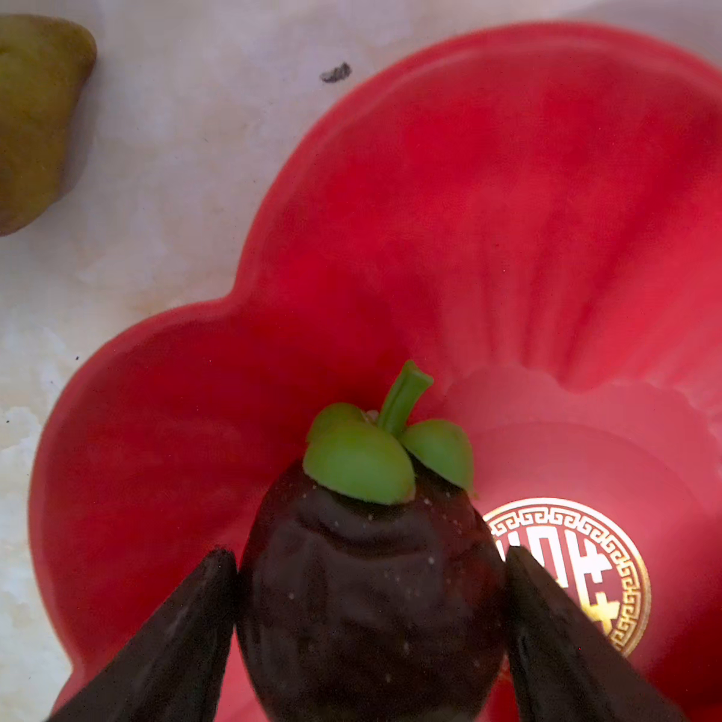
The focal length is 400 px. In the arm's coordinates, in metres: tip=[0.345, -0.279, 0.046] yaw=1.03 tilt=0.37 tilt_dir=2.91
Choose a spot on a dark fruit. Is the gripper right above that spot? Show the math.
Dark fruit: at (372, 630)
Spot straight below the gripper: (361, 574)
Error right in the image ≈ 0.004 m
Error up in the image ≈ 0.006 m, after correcting for the viewing angle (in raw pixels, the point is below the landing spot)
Image right, in the arm's axes = (cos(yaw), sin(yaw)) = (cos(1.03), sin(1.03)) = (0.515, 0.857)
Image up, in the arm's axes = (-sin(yaw), cos(yaw)) = (-0.857, 0.515)
Move = error right * image right + error up * image up = 0.004 * (0.515, 0.857) + 0.006 * (-0.857, 0.515) = (-0.003, 0.007) m
New position = tip + move = (0.345, -0.279) + (-0.003, 0.007) = (0.342, -0.272) m
Length of the move = sqrt((-0.003)^2 + 0.007^2) = 0.008 m
Lined up (within 0.02 m)? 0.008 < 0.02, so yes
